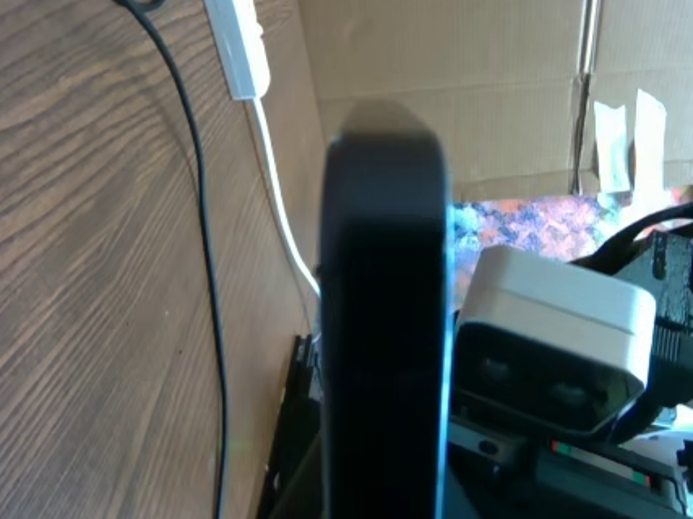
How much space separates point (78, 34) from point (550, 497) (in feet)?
0.931

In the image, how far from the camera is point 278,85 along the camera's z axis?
24.57 inches

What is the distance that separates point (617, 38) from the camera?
77.7 cm

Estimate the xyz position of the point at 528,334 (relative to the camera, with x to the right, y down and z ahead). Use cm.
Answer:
(4.0, 1.7, 11.4)

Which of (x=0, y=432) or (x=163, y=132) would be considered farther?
(x=163, y=132)

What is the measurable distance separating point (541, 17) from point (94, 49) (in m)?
0.692

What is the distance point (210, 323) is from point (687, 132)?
0.869 meters

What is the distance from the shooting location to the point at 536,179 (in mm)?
910

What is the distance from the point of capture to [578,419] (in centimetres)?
13.5

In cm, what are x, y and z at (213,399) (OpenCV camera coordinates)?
(-9.4, 10.0, 38.2)

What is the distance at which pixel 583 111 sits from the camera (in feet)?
2.757

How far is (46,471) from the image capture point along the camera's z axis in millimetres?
219

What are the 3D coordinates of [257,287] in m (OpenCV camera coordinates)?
(-0.081, 0.026, 0.493)

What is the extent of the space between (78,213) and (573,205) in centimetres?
88.6

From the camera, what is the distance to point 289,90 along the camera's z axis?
67.7cm

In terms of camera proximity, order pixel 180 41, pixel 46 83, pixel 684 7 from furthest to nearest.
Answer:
pixel 684 7, pixel 180 41, pixel 46 83

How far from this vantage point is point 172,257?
0.340m

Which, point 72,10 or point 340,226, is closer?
point 340,226

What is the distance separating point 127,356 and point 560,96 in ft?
2.558

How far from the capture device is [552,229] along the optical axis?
3.217 ft

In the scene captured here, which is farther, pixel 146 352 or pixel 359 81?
pixel 359 81

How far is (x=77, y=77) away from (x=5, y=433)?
0.533 feet

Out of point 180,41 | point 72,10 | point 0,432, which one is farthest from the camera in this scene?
point 180,41
